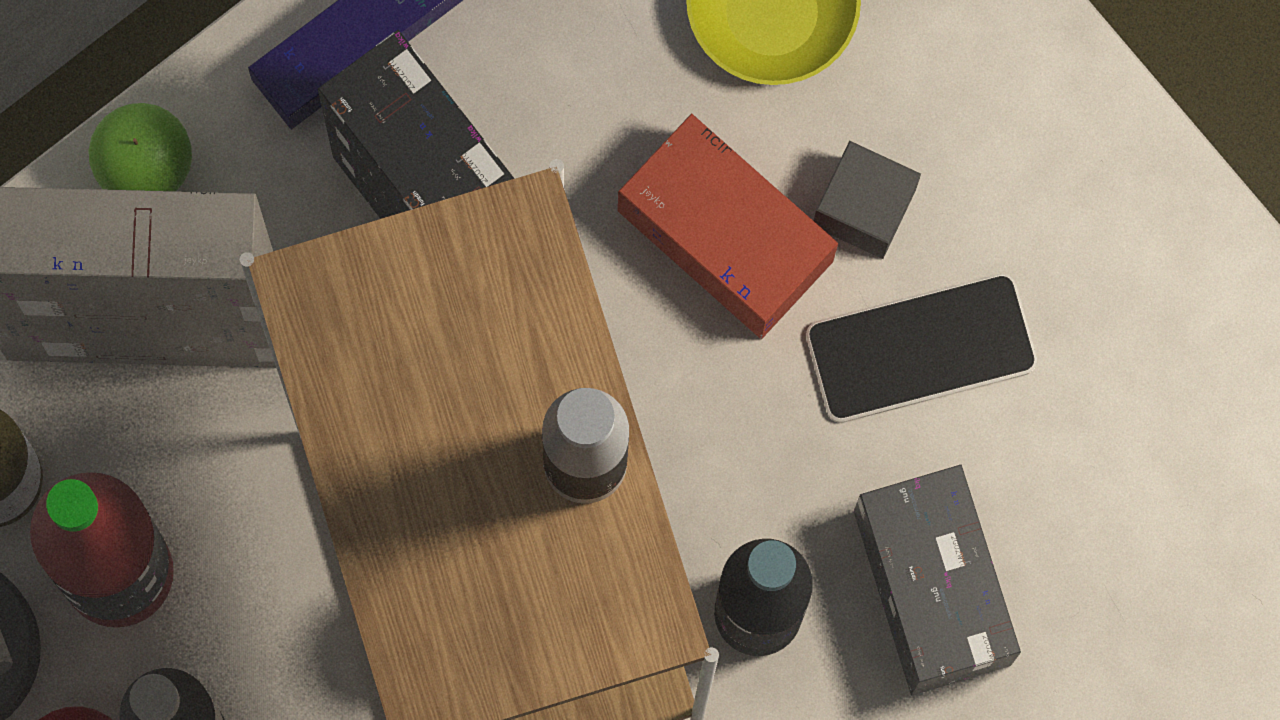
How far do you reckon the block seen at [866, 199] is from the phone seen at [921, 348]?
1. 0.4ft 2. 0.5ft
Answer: 1. 0.4ft
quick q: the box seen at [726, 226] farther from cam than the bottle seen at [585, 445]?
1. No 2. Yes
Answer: 2. Yes
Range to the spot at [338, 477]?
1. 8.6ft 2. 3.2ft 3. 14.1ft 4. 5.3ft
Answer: 1. 8.6ft
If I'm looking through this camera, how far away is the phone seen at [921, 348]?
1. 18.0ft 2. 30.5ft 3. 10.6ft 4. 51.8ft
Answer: 3. 10.6ft
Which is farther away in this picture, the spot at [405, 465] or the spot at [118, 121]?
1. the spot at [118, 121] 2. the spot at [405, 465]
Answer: 1. the spot at [118, 121]
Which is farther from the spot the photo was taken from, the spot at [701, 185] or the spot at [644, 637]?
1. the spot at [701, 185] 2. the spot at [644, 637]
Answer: 1. the spot at [701, 185]
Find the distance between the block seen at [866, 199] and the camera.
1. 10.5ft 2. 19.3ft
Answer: 1. 10.5ft
